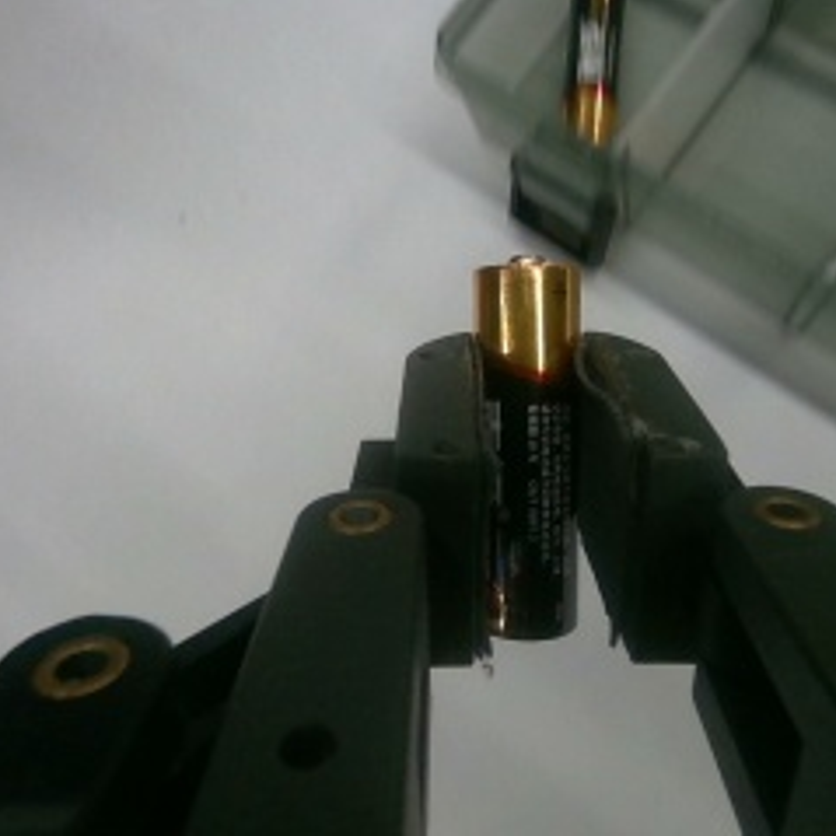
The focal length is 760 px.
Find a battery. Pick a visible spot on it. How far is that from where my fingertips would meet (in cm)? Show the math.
Where the fingertips would meet: at (531, 460), depth: about 11.2 cm
Battery: at (526, 292), depth: about 8.9 cm
Forward = object depth - fingertip depth = 8.9 - 11.2 = -2.3 cm
Right of the fingertips: about -0.2 cm
Down from the fingertips: about -2.1 cm
Straight-line distance = sqrt(forward^2 + right^2 + down^2) = sqrt((-2.3)^2 + (-0.2)^2 + (-2.1)^2) = 3.1 cm
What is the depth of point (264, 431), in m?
0.21
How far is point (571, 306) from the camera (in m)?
0.09
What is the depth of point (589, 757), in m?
0.18
